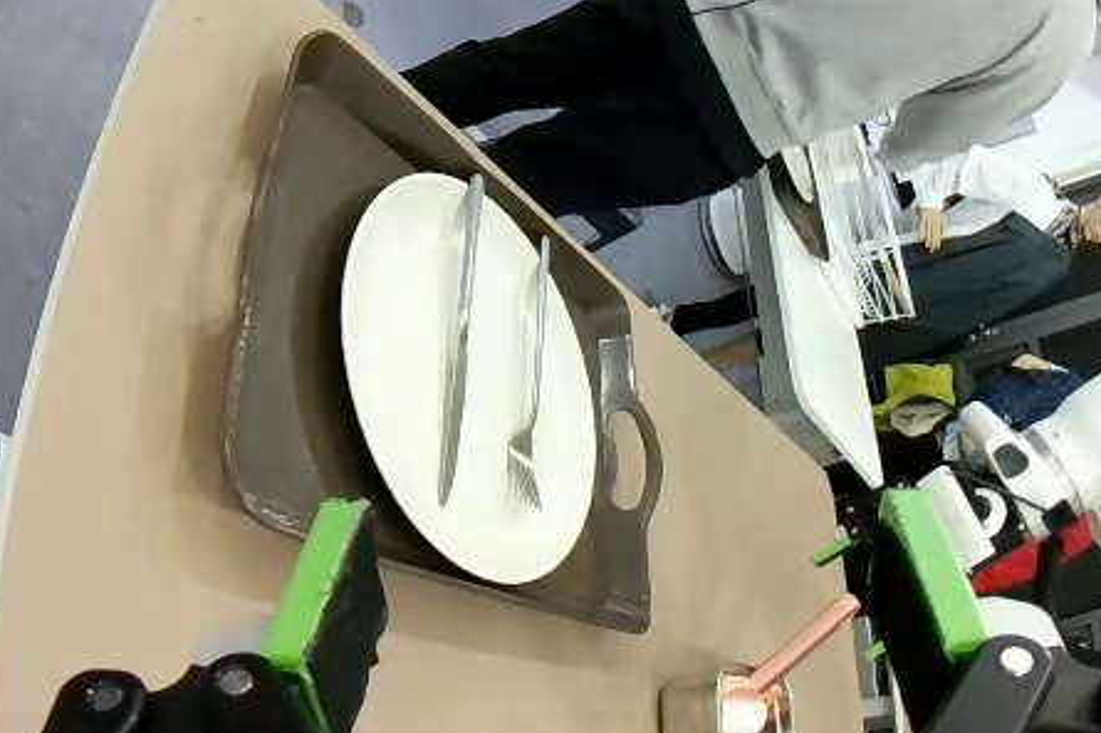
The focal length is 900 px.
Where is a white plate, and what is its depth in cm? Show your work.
Location: (399, 281)
Edges: (410, 176), (525, 580)
Span in pixels = sqrt((525 - 410)**2 + (580 - 176)**2) = 420 px
Real span ~ 25.1 cm
Depth = focal length * real span / span in pixels = 900 * 25.1 / 420 = 53.8 cm
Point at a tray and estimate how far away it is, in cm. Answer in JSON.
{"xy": [350, 130], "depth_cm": 52.4}
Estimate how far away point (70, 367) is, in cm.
31.2
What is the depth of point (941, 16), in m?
1.14
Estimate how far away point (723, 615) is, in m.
0.81
